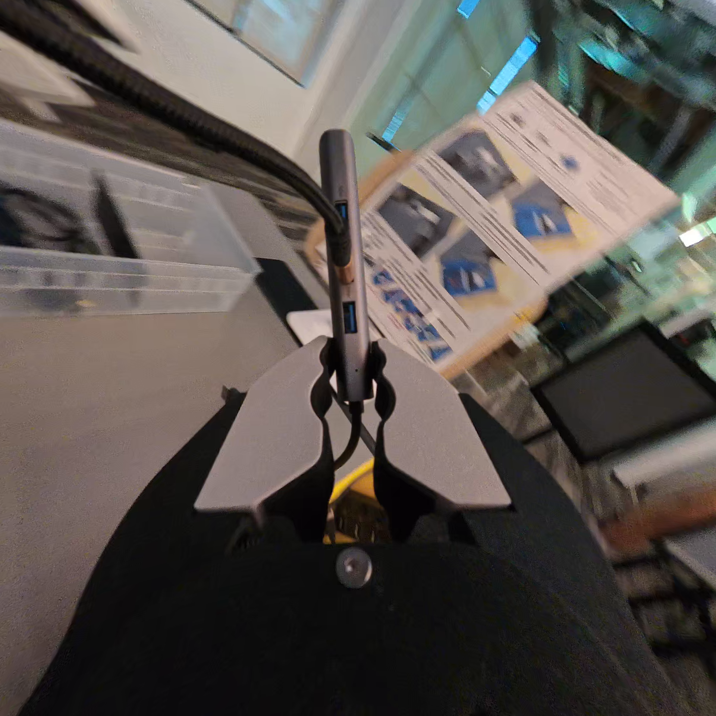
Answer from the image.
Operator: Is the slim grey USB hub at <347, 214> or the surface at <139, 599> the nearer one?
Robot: surface at <139, 599>
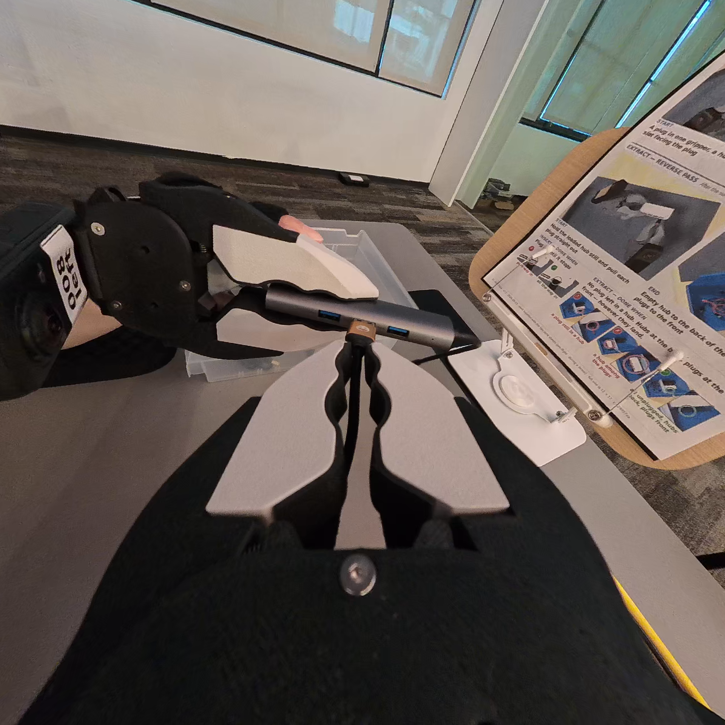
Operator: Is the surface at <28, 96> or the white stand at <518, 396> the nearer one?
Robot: white stand at <518, 396>
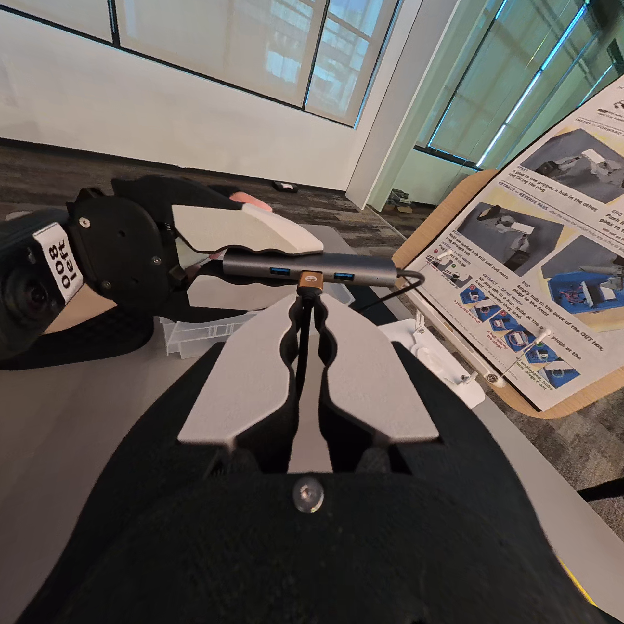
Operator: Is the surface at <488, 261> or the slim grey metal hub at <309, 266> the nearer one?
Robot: slim grey metal hub at <309, 266>
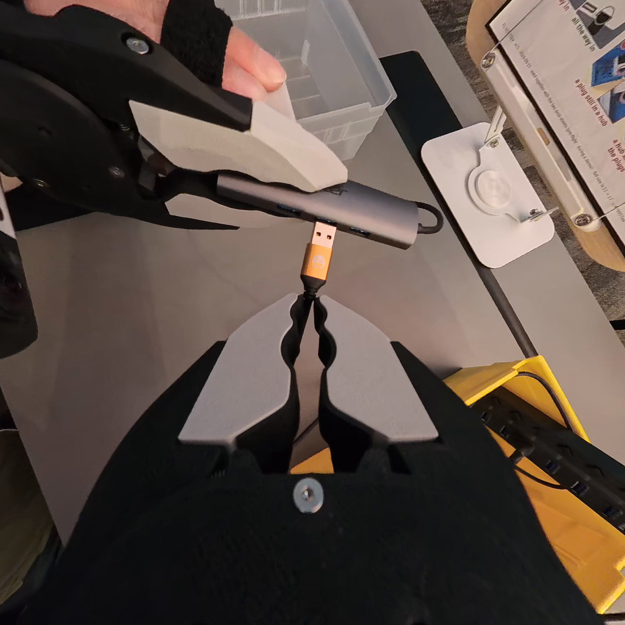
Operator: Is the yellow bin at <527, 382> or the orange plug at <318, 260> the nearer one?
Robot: orange plug
